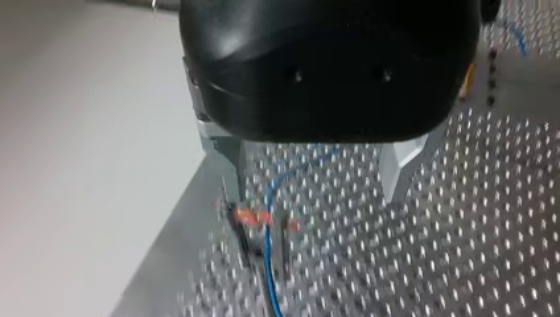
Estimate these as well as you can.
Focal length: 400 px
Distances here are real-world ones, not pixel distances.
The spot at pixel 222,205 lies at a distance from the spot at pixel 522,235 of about 0.27m.
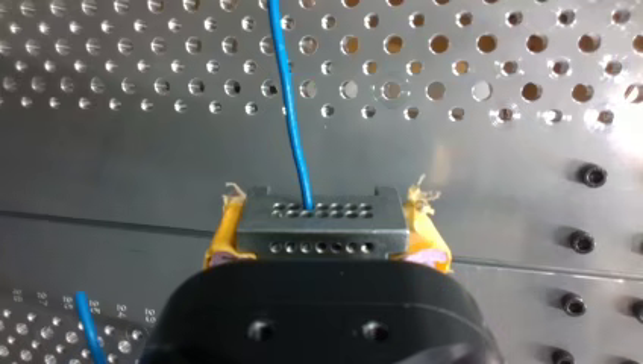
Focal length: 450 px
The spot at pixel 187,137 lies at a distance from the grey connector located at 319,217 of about 0.15m.
